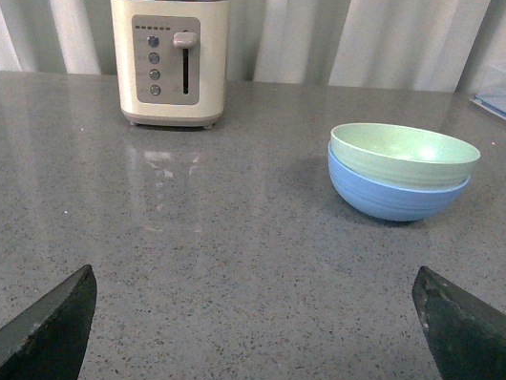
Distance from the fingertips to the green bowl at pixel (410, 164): 27.1 cm.
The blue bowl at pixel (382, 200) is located 28.4 cm from the end effector's fingertips.
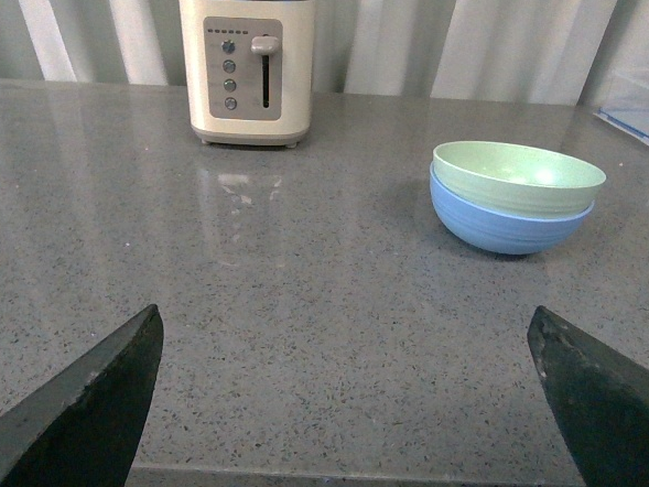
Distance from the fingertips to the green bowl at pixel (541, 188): 27.4 cm.
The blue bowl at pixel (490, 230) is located 28.3 cm from the end effector's fingertips.
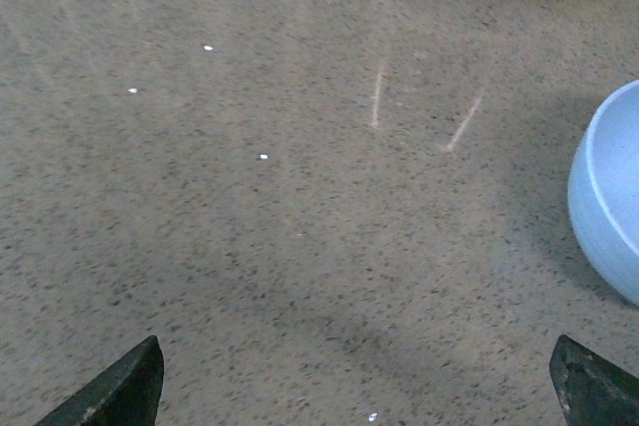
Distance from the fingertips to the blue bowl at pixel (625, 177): 24.8 cm.
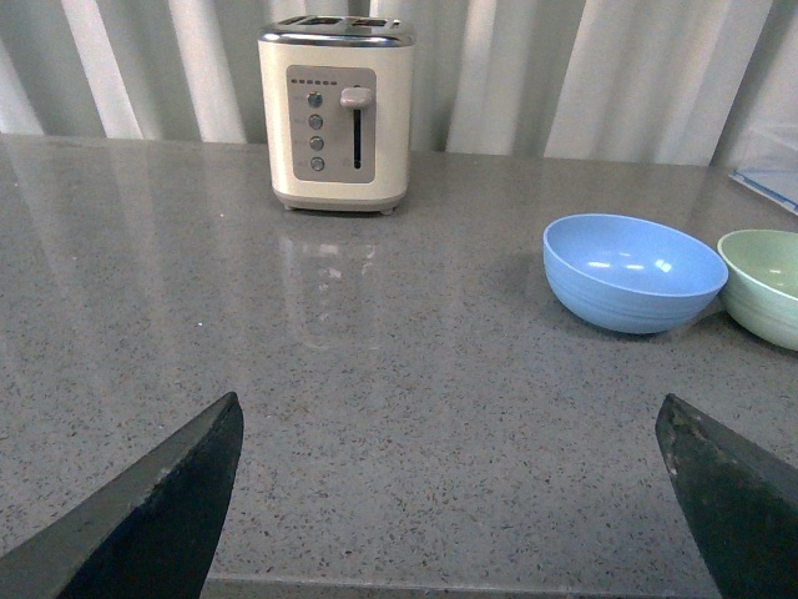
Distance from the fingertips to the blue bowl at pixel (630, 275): 38.4 cm.
